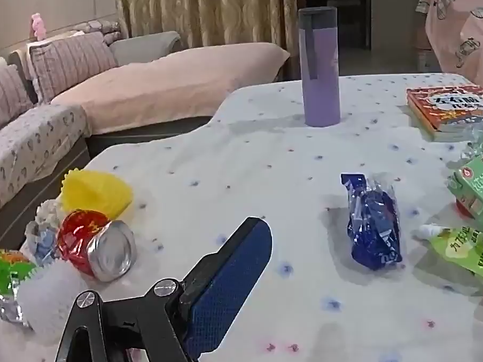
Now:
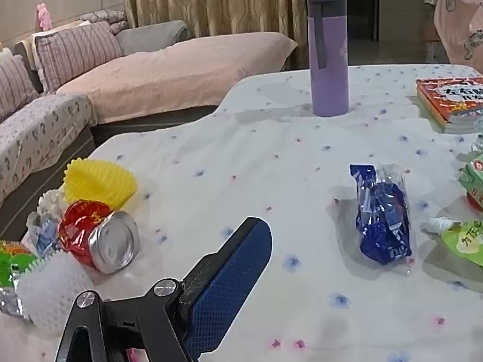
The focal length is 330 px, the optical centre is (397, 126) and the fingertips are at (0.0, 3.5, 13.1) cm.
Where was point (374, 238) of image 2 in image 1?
[365, 245]
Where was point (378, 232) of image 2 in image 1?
[368, 239]
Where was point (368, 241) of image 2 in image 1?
[359, 247]
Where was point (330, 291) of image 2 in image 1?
[323, 296]
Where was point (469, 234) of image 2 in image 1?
[458, 240]
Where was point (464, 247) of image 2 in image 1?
[452, 252]
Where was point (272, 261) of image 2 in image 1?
[271, 263]
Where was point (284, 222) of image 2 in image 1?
[279, 229]
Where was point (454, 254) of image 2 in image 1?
[443, 260]
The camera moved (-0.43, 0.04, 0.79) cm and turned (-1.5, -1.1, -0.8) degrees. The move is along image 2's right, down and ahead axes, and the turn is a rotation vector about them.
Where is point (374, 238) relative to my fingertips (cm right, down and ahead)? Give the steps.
Match in image 1: (365, 245)
Lens distortion: small
With the camera's turn undone = (365, 245) rotated by (1.5, 1.1, 0.8) degrees = (370, 235)
Parallax in x = 370 - 374 = -4 px, too small to triangulate
Depth: about 25.9 cm
Right of the camera: about -1.9 cm
Down from the camera: about 9.2 cm
From the fingertips = (right, down, depth) - fingertips = (-1.9, 9.2, 25.9) - (0.0, 3.5, 13.1) = (-1.9, 5.7, 12.8) cm
Between the fingers? no
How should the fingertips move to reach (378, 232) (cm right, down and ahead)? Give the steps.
Match in image 1: (368, 239)
Lens distortion: small
With the camera's turn undone = (368, 239) rotated by (1.5, 1.1, 0.8) degrees = (373, 229)
Parallax in x = 373 - 378 = -5 px, too small to triangulate
Depth: about 26.2 cm
Right of the camera: about -1.6 cm
Down from the camera: about 8.8 cm
From the fingertips = (right, down, depth) - fingertips = (-1.6, 8.8, 26.2) - (0.0, 3.5, 13.1) = (-1.6, 5.3, 13.1) cm
Between the fingers? no
